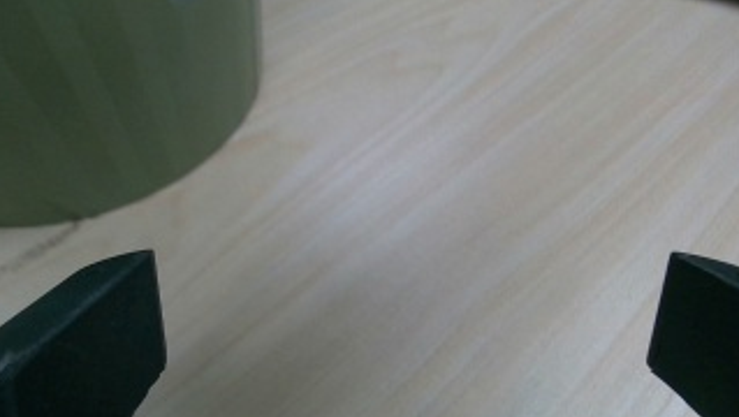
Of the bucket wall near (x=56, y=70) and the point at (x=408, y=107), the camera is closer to the bucket wall near (x=56, y=70).
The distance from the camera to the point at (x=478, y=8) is 26.5 cm.
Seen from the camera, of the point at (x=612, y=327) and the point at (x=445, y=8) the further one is the point at (x=445, y=8).
